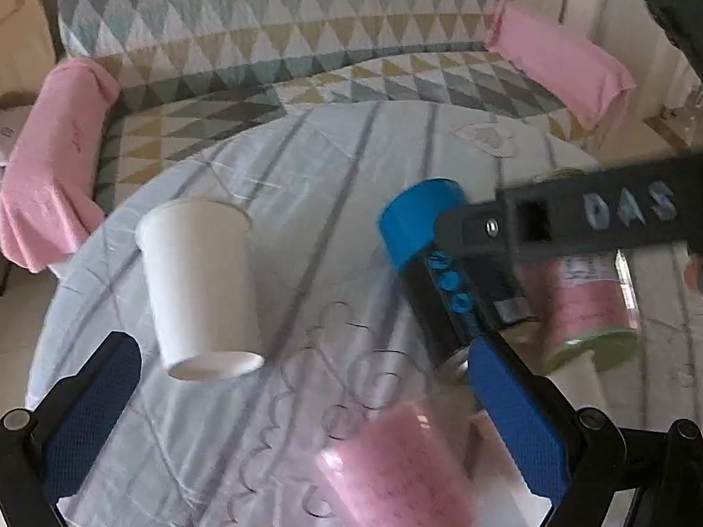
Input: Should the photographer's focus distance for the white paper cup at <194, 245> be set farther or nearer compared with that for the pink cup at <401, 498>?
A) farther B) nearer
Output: A)
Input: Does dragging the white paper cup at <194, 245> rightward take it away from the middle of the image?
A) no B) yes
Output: A)
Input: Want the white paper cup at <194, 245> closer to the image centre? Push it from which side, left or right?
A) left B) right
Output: A)
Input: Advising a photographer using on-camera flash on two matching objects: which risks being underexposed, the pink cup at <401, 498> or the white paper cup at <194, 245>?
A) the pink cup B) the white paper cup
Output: B)
